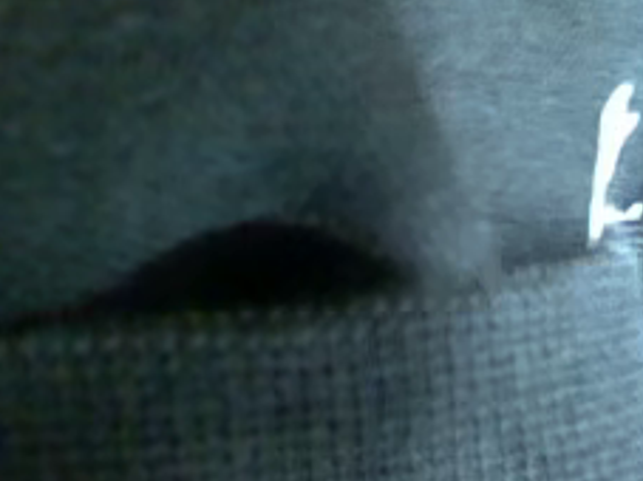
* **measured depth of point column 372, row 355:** 6.1 centimeters
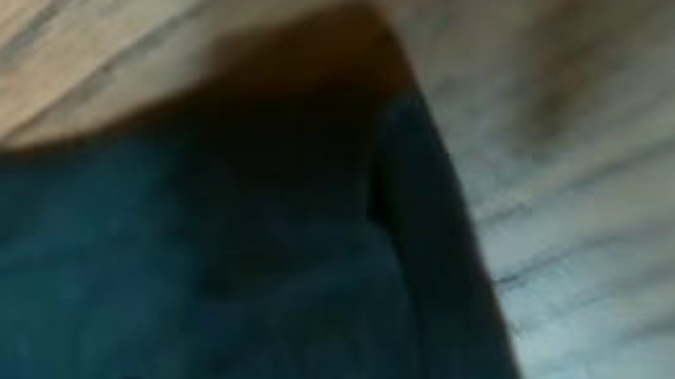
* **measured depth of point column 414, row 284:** 12.7 centimeters
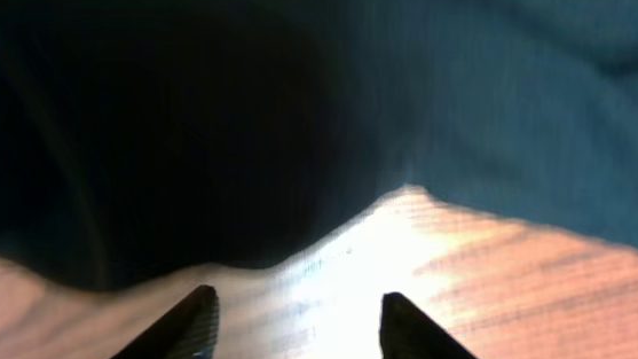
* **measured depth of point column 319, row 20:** 10.9 centimeters
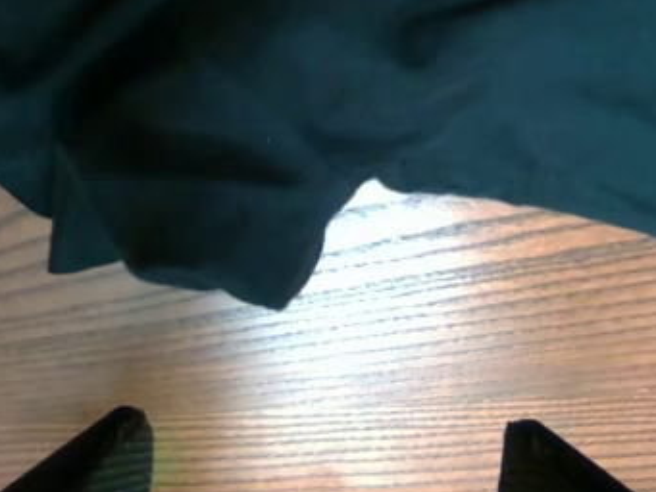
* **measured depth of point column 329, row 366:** 25.9 centimeters
